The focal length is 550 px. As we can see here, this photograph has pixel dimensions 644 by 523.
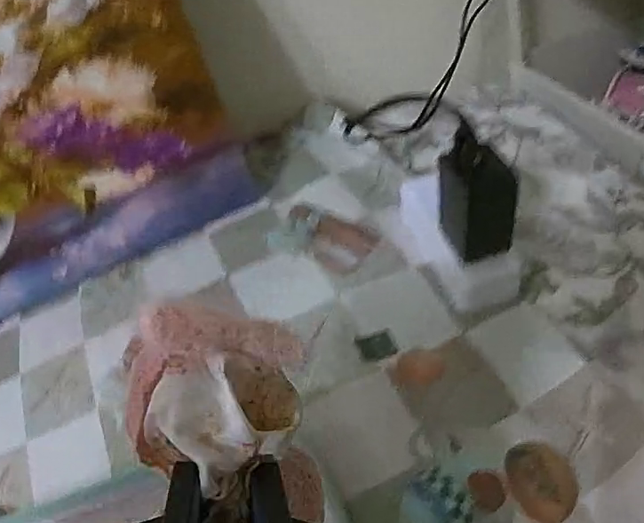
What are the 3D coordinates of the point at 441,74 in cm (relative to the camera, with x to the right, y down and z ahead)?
(13.7, -20.8, 57.5)

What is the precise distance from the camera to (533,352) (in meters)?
0.334

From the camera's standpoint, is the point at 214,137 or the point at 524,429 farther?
the point at 214,137

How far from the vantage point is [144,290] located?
0.425 meters

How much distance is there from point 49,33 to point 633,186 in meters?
0.496

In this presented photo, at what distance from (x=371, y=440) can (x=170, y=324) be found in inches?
8.42

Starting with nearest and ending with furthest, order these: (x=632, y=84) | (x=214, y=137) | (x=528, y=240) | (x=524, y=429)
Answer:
1. (x=524, y=429)
2. (x=528, y=240)
3. (x=214, y=137)
4. (x=632, y=84)

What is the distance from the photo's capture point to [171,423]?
0.361 feet

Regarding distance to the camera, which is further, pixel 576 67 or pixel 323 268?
pixel 576 67

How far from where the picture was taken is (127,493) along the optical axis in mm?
289

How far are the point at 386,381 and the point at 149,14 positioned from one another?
0.322 m

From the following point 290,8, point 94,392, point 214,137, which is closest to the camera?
point 94,392

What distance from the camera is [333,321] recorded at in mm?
369

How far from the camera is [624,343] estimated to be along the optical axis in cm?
32.5

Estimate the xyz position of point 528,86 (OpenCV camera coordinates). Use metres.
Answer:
(0.238, -0.200, 0.568)

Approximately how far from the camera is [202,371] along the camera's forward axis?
116 millimetres

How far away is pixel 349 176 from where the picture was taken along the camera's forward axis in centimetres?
48.4

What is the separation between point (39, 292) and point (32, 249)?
0.042 meters

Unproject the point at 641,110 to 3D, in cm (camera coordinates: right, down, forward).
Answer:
(37.2, -18.1, 53.5)

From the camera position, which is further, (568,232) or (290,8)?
(290,8)

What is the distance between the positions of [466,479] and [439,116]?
0.372m

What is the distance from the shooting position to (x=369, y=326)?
364 mm

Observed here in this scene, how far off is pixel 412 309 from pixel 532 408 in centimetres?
10.7
